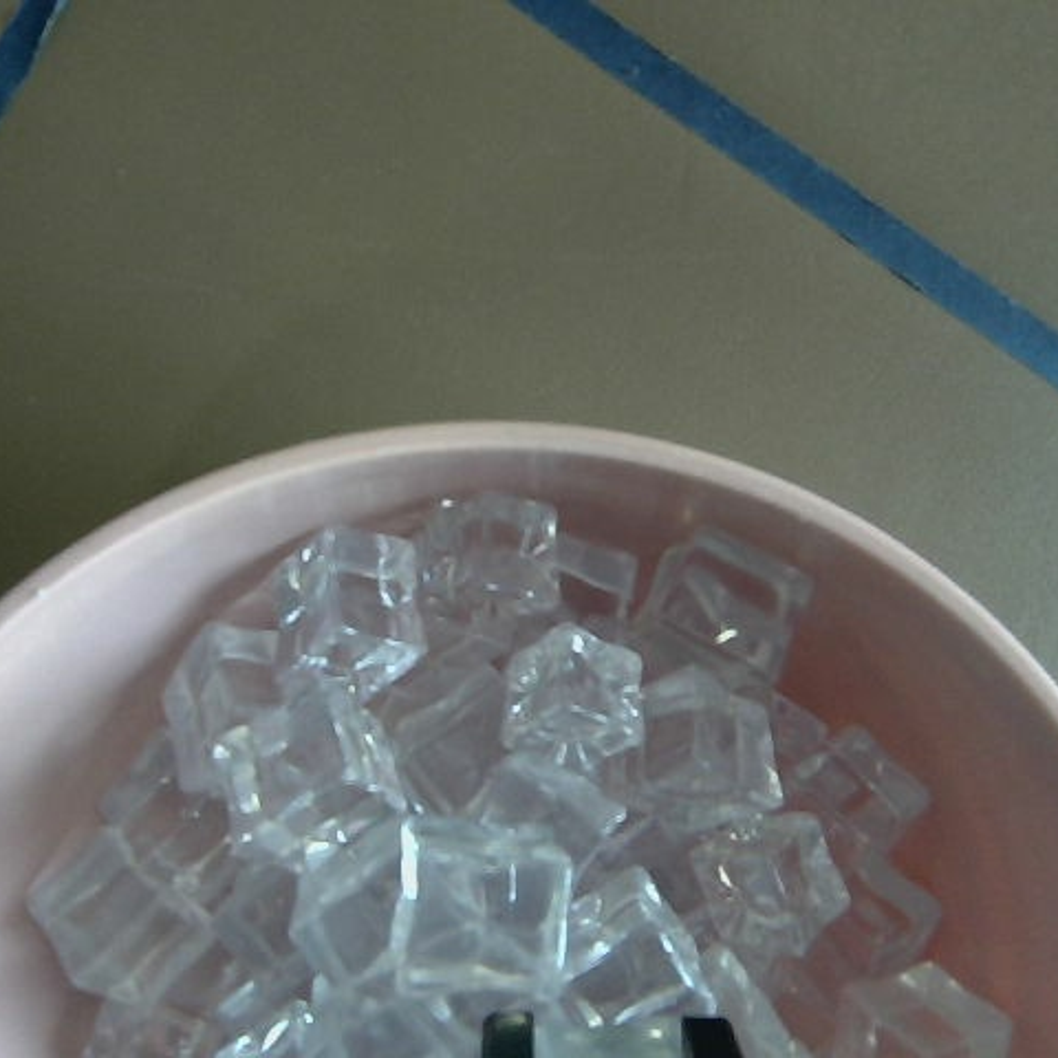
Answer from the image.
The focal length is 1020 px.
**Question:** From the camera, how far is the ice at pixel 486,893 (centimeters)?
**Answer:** Approx. 15.6 cm.

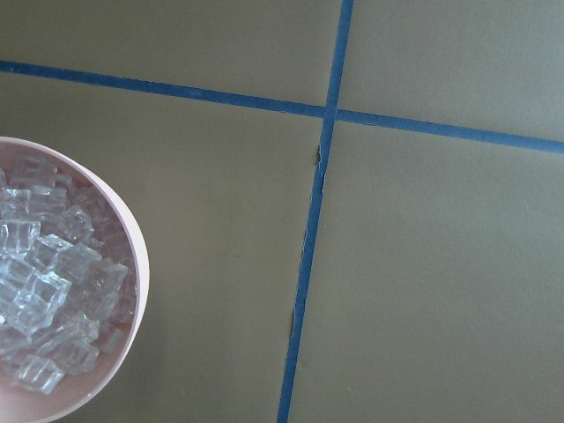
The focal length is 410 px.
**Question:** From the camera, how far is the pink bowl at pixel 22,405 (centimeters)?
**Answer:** Approx. 30.6 cm.

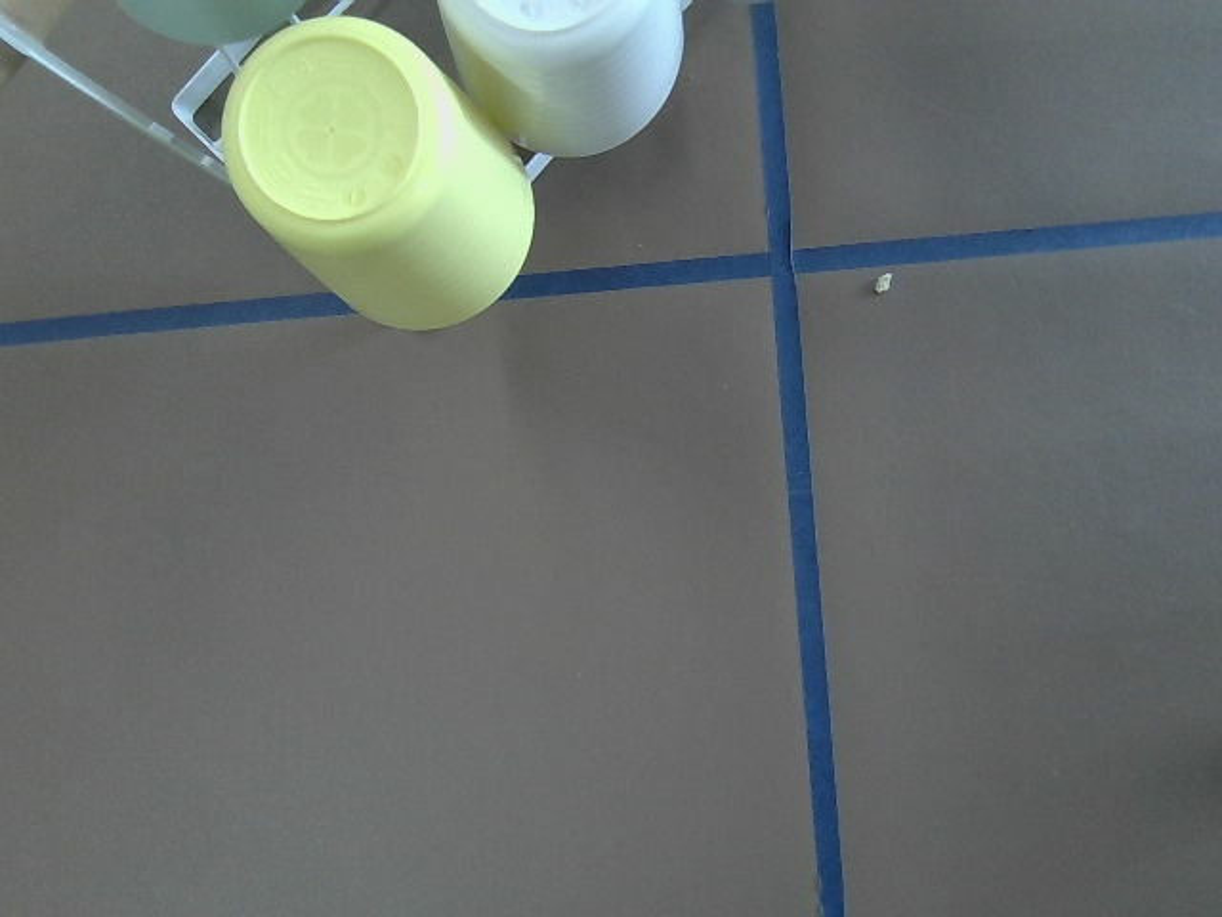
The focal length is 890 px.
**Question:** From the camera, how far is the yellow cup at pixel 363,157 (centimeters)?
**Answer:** Approx. 20.9 cm.

